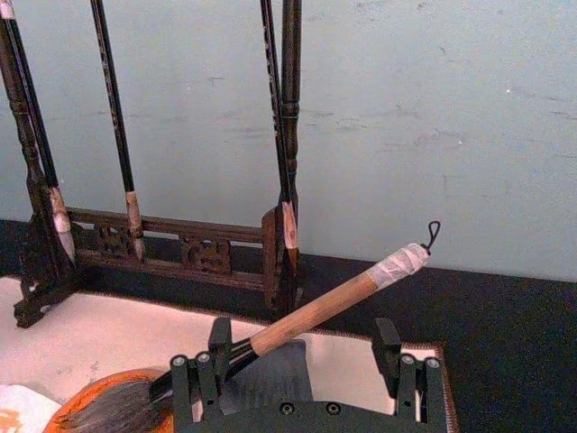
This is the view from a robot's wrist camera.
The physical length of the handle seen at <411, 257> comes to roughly 116mm.
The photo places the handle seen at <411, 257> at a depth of 196mm.
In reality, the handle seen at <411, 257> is 13mm wide.
